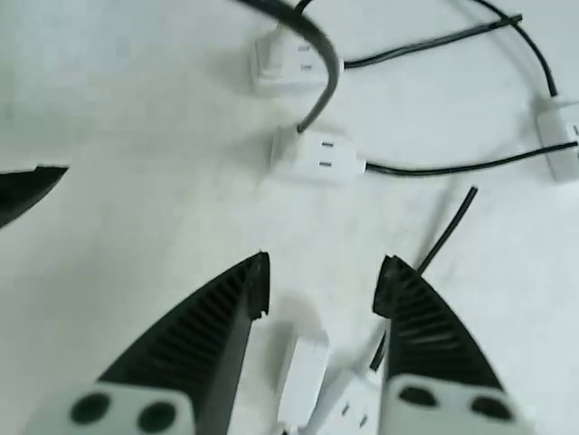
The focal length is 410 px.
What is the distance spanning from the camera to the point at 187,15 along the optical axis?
0.256 meters

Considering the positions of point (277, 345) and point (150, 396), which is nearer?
point (150, 396)

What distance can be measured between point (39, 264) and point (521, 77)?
0.325m

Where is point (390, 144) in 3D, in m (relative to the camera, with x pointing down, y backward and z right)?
(-0.047, -0.261, 0.059)

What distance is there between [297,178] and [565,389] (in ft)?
0.710

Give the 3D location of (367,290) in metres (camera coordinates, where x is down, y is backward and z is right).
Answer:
(0.044, -0.250, 0.043)

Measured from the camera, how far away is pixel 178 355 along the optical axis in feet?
0.296

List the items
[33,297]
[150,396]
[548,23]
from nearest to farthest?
[150,396] → [33,297] → [548,23]

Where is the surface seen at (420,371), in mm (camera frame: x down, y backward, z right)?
(31, -84, 25)

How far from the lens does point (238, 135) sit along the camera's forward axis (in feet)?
0.823

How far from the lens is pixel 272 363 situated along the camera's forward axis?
0.239 metres

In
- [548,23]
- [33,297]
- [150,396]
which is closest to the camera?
[150,396]

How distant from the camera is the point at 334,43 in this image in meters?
0.265

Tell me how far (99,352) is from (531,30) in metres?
0.347

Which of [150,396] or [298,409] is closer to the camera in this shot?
[150,396]

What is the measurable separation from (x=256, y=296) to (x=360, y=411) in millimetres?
152

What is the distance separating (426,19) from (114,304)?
0.267 m

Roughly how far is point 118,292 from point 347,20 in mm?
221

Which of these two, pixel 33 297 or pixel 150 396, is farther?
pixel 33 297

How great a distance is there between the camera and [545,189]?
271 mm

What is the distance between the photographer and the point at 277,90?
0.251 meters

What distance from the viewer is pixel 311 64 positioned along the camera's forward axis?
244 millimetres

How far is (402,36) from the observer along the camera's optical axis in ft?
0.889
